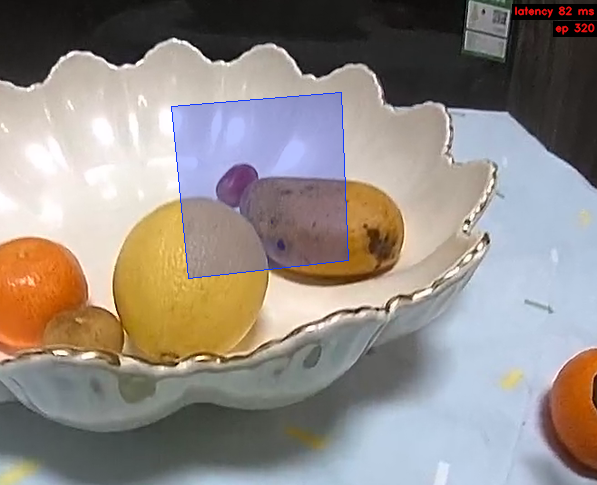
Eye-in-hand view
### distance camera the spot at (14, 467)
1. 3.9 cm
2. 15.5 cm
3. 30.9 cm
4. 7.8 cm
2

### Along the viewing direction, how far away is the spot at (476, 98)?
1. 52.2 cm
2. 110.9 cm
1

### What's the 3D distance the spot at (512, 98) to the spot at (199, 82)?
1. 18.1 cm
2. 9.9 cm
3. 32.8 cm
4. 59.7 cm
3

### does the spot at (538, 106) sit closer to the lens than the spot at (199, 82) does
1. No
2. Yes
1

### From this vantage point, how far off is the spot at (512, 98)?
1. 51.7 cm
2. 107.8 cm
1

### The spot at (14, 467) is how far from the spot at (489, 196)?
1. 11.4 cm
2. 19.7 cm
2

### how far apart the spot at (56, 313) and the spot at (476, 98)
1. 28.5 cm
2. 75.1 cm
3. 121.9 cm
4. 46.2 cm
4

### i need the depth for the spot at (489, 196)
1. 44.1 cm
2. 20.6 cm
2

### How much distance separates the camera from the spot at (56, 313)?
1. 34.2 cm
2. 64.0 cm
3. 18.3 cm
3

